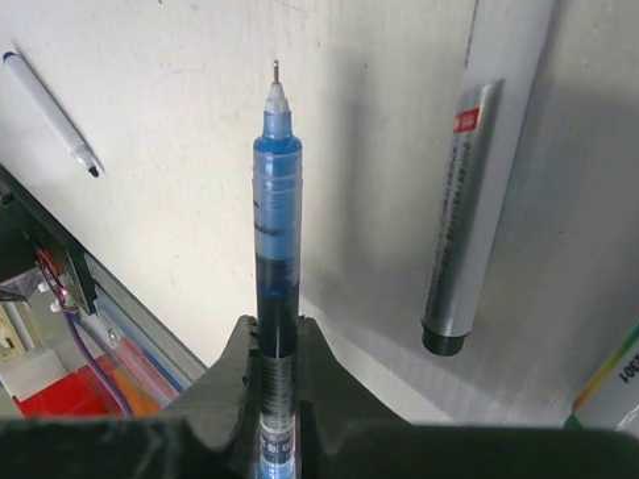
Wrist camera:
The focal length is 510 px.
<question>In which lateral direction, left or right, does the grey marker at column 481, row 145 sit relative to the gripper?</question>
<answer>right</answer>
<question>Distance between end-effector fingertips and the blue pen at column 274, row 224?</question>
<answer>0.054 metres</answer>
